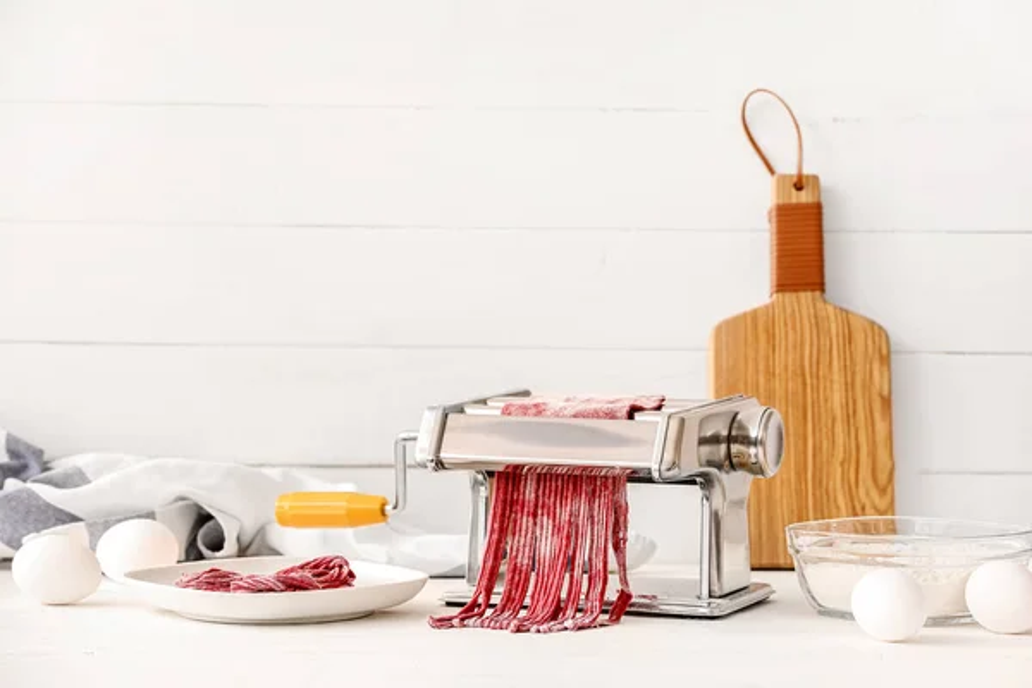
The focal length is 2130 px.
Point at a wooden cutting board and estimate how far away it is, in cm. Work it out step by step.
Pixel: (809, 382)
Endpoints: (747, 97), (792, 565)
Size in pixels = sqrt((792 - 747)**2 + (565 - 97)**2) = 470 px
Real size ~ 36.0 cm
Distance from the camera = focal length * real size / size in pixels = 2130 * 36.0 / 470 = 163.1 cm
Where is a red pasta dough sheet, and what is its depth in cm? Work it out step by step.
Pixel: (554, 535)
Endpoints: (520, 632), (604, 399)
Size in pixels = sqrt((604 - 520)**2 + (632 - 399)**2) = 248 px
Real size ~ 15.0 cm
Distance from the camera = focal length * real size / size in pixels = 2130 * 15.0 / 248 = 128.8 cm
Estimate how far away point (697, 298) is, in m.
1.685
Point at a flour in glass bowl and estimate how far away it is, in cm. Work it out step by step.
Pixel: (907, 556)
Endpoints: (802, 571), (1017, 552)
Size in pixels = sqrt((1017 - 802)**2 + (571 - 552)**2) = 216 px
Real size ~ 13.1 cm
Distance from the camera = focal length * real size / size in pixels = 2130 * 13.1 / 216 = 129.2 cm
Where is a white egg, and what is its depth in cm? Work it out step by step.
Pixel: (55, 570)
Endpoints: (11, 563), (100, 577)
Size in pixels = sqrt((100 - 11)**2 + (577 - 563)**2) = 90 px
Real size ~ 5.6 cm
Distance from the camera = focal length * real size / size in pixels = 2130 * 5.6 / 90 = 132.5 cm
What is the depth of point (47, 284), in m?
1.710
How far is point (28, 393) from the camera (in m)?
1.704
